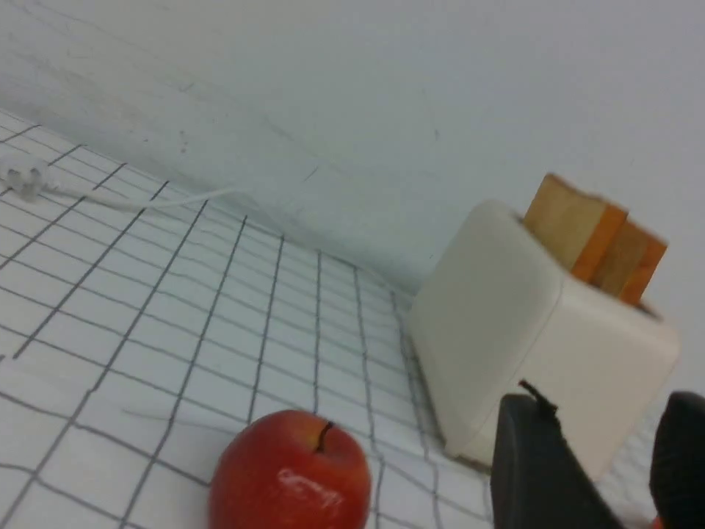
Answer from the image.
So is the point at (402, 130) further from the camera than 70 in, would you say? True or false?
False.
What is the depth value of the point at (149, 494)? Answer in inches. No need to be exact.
Roughly 13 in.
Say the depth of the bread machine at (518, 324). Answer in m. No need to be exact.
Roughly 0.48 m.
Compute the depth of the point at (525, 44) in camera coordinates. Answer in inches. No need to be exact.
Roughly 29 in.
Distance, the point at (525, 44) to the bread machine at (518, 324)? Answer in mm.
Roughly 392 mm.
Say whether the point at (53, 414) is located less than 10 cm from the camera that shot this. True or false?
False.
